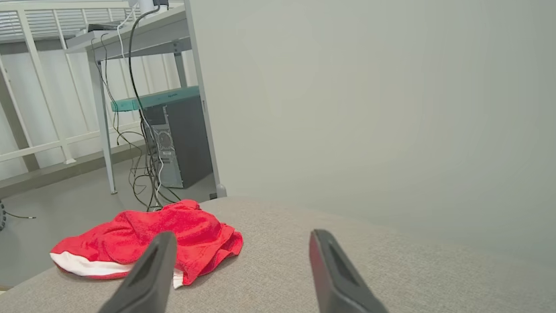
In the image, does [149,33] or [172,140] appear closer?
[149,33]

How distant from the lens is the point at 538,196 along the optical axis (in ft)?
1.860

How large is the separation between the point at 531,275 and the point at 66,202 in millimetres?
2152

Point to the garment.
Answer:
[139, 242]

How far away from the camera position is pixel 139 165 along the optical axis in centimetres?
242.5

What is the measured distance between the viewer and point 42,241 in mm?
1378

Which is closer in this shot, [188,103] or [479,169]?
[479,169]

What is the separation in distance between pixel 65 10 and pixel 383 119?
8.165 ft

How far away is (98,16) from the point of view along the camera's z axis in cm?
245.5

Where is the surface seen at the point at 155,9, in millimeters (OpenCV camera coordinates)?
(-415, -492, 1165)

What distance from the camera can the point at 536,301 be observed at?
286 mm

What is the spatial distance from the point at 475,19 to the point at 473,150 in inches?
7.95

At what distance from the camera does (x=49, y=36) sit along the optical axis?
2237mm

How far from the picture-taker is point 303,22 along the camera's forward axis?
0.749 meters

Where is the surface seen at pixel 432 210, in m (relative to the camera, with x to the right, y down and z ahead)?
(0.299, 0.108, 0.677)

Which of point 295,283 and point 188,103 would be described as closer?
point 295,283

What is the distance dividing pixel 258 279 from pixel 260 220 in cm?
16.5

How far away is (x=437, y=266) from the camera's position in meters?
0.346
